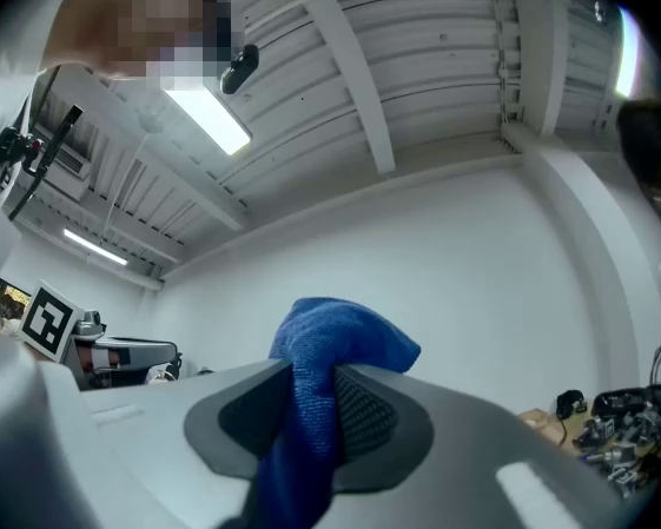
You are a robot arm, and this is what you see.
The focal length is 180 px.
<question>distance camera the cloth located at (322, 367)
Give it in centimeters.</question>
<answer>Somewhere near 9.3 centimeters.</answer>
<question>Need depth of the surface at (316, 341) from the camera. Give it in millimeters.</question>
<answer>97 millimeters, roughly.</answer>
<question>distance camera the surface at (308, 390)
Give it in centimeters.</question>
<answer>That's 8.6 centimeters.</answer>
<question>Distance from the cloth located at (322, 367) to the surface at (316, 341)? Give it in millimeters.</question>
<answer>They're about 15 millimeters apart.</answer>
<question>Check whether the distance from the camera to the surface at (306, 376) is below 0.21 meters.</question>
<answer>yes</answer>
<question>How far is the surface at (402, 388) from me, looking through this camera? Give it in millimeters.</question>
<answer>About 61 millimeters from the camera.</answer>
